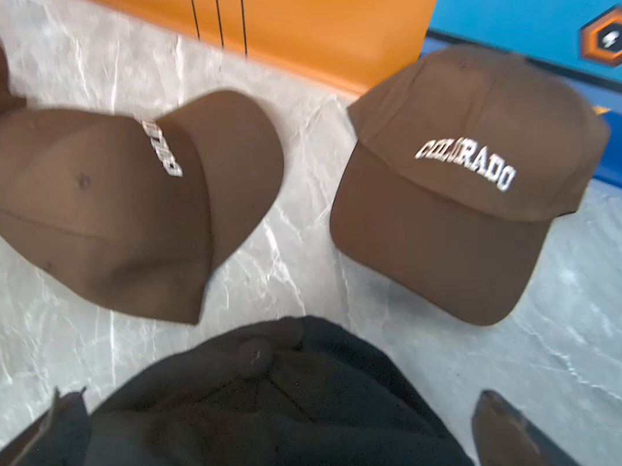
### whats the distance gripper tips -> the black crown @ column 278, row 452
From the fingertips, the distance to the black crown @ column 278, row 452 comes to 0.4in.

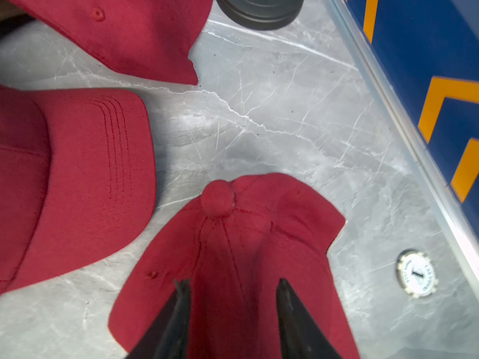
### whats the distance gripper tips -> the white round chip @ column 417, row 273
From the fingertips, the distance to the white round chip @ column 417, row 273 comes to 8.1in.

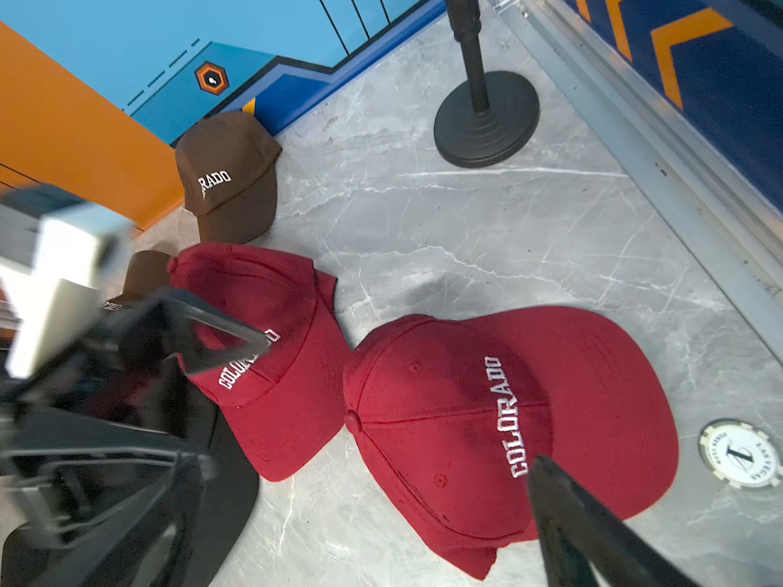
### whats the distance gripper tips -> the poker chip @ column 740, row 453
From the fingertips, the distance to the poker chip @ column 740, row 453 comes to 11.4in.

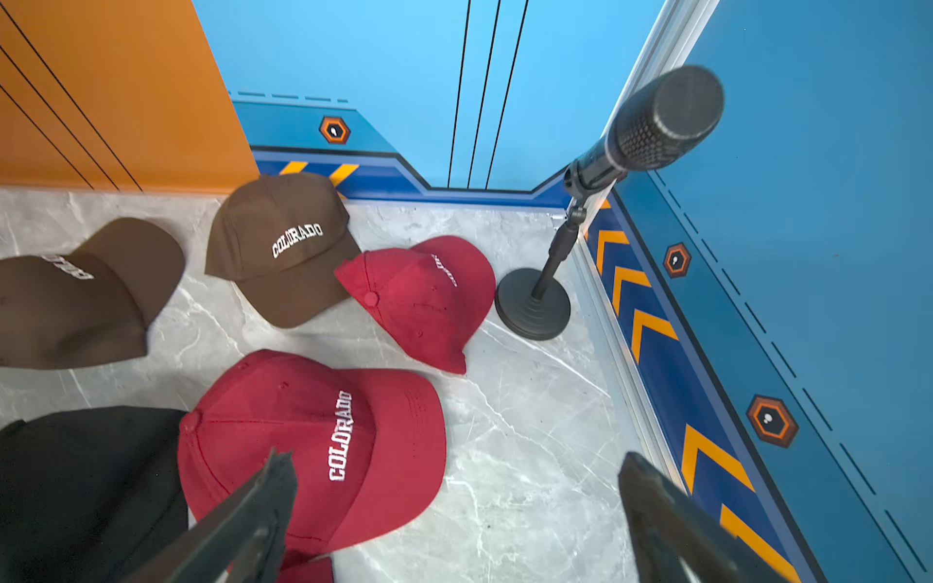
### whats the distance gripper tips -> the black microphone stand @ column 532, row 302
From the fingertips, the distance to the black microphone stand @ column 532, row 302 comes to 15.7in.

